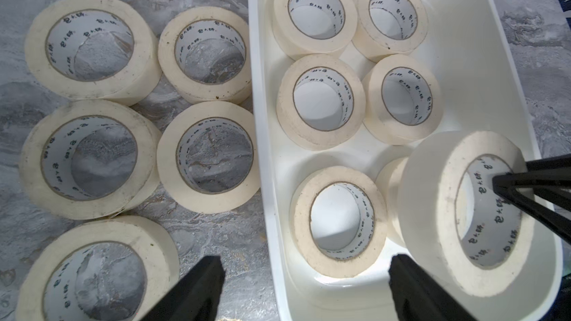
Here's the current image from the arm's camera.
Aiming the tool tip at the shallow off-white plastic storage box at (337, 315) without moving forward requires 3.6 centimeters to the right and 20.0 centimeters down.
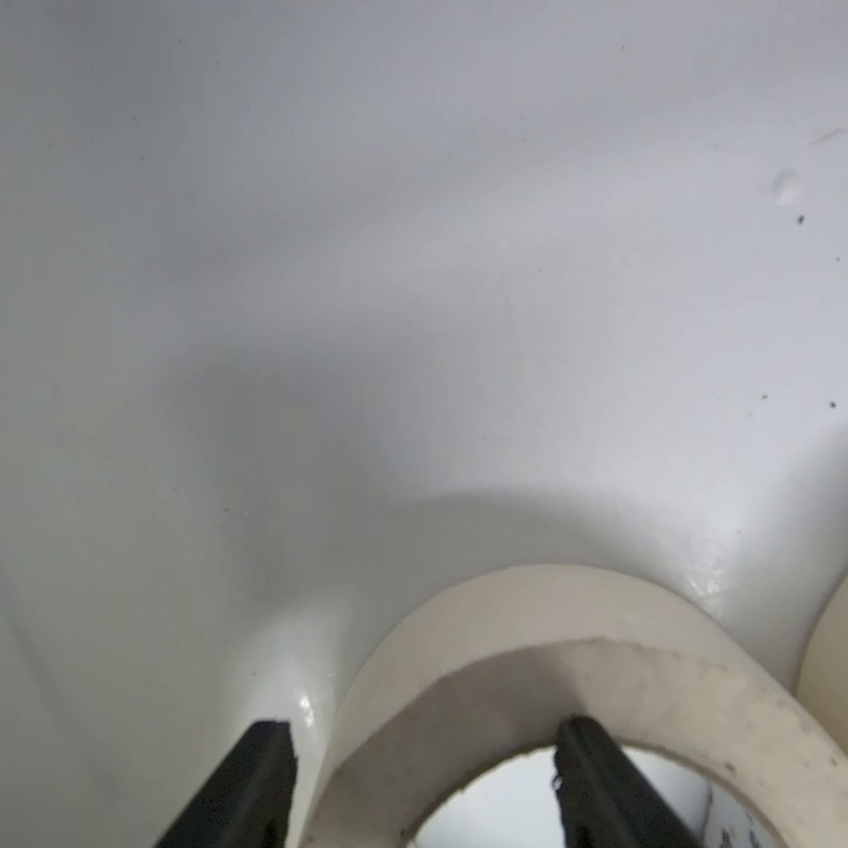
Aiming the tool tip at the tape roll at (539, 644) without moving forward requires 1.9 centimeters to the right and 2.1 centimeters up.
